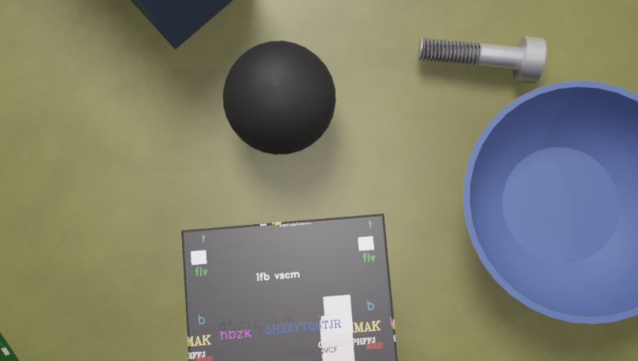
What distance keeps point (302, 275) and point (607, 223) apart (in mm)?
194

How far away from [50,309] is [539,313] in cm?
24.6

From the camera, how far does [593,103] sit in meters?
0.31

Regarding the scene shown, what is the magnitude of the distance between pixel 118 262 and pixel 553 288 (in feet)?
0.71

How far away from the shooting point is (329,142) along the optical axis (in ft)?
1.09

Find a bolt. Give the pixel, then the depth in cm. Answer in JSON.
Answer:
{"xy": [490, 56], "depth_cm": 32.0}

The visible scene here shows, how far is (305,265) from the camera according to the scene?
0.20 metres

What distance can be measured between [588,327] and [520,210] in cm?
6.7

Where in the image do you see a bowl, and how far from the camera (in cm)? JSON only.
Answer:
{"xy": [560, 201], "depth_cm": 32.5}

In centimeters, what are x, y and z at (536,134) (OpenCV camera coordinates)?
(10.9, -2.3, 32.3)

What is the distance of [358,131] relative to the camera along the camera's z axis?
1.094 ft

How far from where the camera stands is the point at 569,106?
31.4cm

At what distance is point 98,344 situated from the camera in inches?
12.67

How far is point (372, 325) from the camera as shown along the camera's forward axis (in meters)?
0.20

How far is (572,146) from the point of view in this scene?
32.7 centimetres

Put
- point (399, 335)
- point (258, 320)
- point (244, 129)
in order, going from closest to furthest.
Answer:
point (258, 320)
point (244, 129)
point (399, 335)

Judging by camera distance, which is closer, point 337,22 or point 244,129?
point 244,129

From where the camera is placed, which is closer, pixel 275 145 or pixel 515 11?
pixel 275 145

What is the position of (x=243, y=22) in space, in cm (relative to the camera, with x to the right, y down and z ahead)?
(-4.0, -8.4, 34.1)
